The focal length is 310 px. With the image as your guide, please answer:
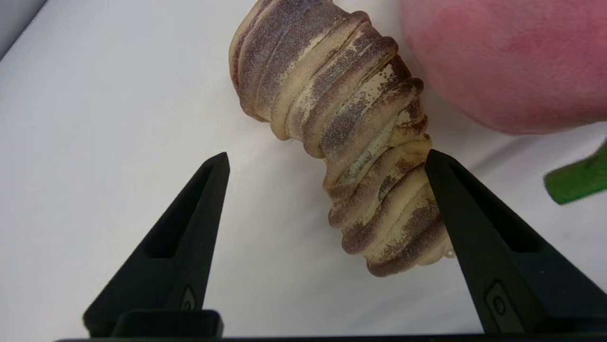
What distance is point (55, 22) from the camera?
19.1 centimetres

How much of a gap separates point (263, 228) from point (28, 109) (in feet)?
0.60

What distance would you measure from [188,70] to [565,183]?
0.604ft

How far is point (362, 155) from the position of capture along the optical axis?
0.403ft

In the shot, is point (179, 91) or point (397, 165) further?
point (179, 91)

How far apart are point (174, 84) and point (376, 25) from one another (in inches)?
4.78

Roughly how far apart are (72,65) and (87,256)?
0.13 meters

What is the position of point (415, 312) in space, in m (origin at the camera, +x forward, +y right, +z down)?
(0.181, 0.064, 0.081)

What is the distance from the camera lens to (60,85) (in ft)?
0.65

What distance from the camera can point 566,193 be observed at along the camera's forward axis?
0.259 ft

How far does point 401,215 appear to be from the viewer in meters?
0.13

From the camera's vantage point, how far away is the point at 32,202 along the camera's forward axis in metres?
0.22

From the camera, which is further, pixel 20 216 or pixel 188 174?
pixel 20 216

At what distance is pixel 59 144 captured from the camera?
0.21m

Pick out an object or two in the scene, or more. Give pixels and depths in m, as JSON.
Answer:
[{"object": "long bread", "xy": [342, 118], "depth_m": 0.120}]

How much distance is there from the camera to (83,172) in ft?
0.68

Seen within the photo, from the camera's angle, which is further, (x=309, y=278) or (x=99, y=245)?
(x=99, y=245)

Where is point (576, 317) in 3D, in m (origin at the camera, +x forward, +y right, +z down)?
(0.058, 0.051, 0.027)
